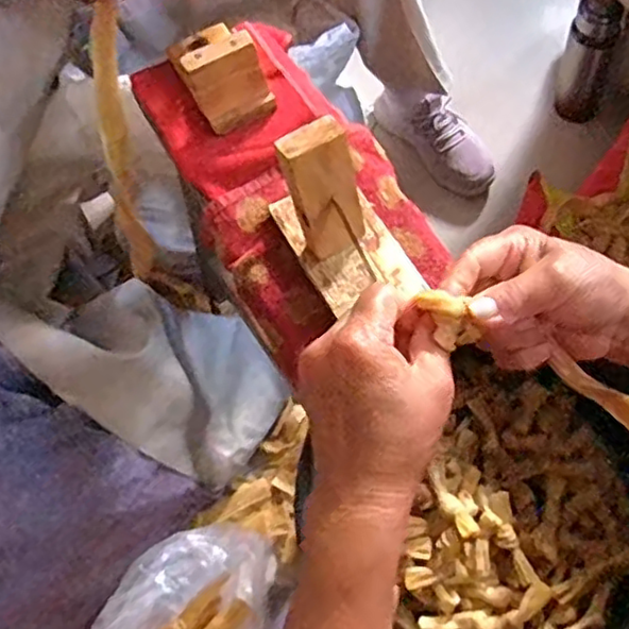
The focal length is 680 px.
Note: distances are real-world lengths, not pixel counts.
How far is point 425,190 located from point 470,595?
0.621m

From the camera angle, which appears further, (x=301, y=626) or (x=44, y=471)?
(x=44, y=471)

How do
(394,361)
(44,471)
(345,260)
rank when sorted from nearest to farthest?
(394,361) < (345,260) < (44,471)

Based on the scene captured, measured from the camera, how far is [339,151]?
0.434 meters

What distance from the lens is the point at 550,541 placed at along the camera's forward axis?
58.2 centimetres

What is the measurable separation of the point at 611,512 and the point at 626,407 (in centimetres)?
23.2

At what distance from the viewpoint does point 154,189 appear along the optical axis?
92.2 centimetres

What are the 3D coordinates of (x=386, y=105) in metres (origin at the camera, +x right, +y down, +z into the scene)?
(0.119, -0.343, 1.075)

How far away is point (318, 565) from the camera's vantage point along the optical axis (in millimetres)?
339

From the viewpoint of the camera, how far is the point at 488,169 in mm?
1013

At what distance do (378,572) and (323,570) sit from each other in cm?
2.6

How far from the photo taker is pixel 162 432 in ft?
2.729

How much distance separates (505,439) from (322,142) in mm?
366

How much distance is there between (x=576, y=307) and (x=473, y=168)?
70.3 cm

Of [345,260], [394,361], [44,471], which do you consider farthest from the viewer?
[44,471]

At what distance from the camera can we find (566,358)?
0.388m

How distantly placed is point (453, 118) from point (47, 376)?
64.6 centimetres

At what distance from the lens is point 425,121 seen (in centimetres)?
98.9

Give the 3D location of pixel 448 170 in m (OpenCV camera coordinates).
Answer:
(0.209, -0.224, 1.010)

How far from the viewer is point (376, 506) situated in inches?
13.21

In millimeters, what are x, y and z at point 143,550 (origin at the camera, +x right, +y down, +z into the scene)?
(-176, 252, 817)

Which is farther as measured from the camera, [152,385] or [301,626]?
[152,385]

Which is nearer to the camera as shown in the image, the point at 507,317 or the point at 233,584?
the point at 507,317
